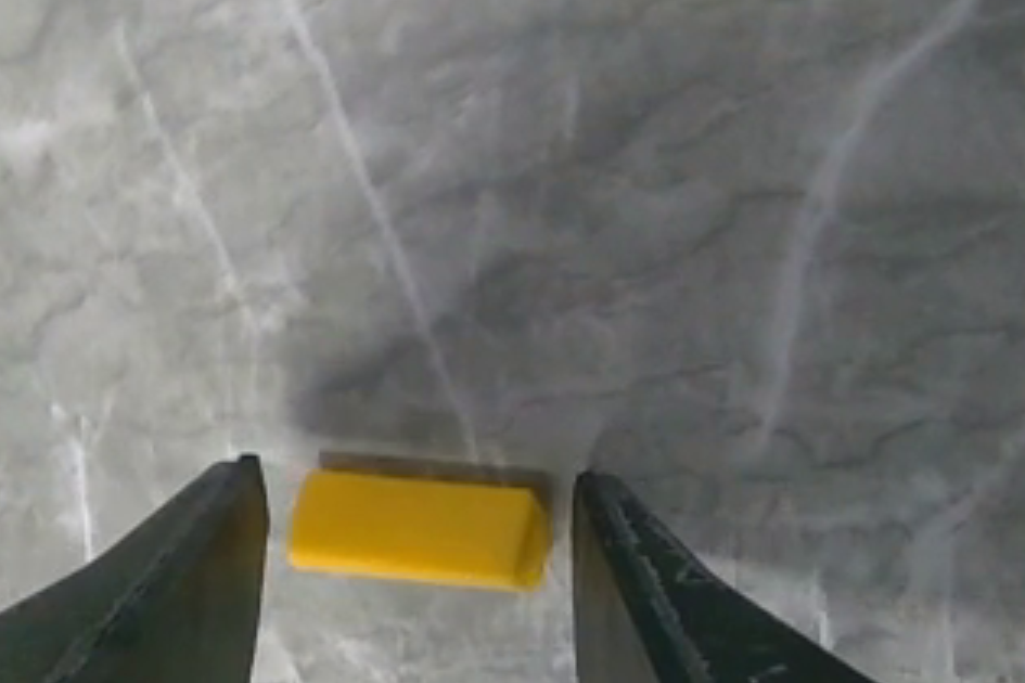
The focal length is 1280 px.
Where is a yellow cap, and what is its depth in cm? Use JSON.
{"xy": [418, 528], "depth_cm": 15.3}
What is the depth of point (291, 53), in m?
0.14
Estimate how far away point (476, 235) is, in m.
0.14
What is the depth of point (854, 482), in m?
0.14
